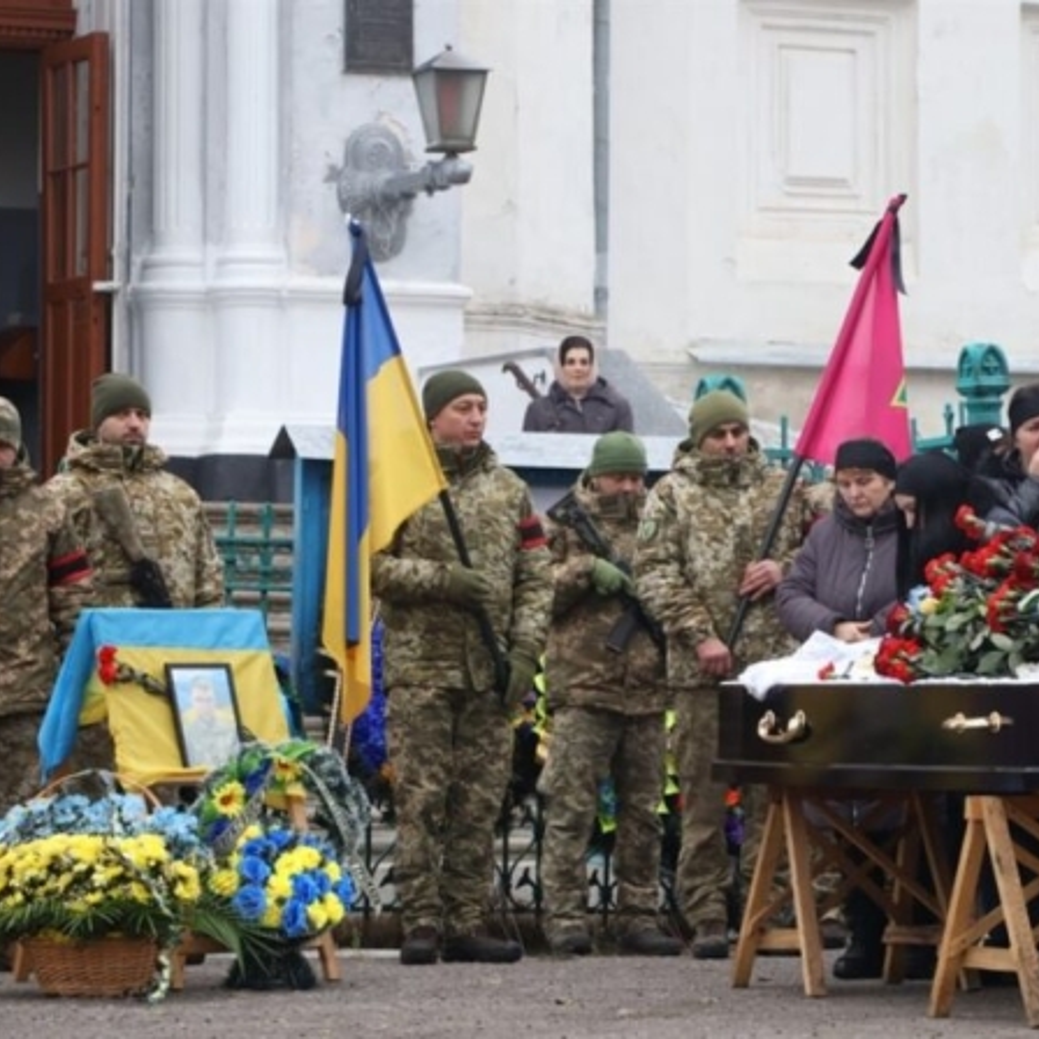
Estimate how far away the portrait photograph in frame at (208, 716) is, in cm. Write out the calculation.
Opposite edges: (193, 663), (213, 769)
True size ≈ 36.9 cm
Size in the image = √((213 - 193)² + (769 - 663)²) = 108 px
Focal length ≈ 4220 px
Distance = focal length × true size / size in the image = 4220 × 36.9 / 108 = 1441.8 cm
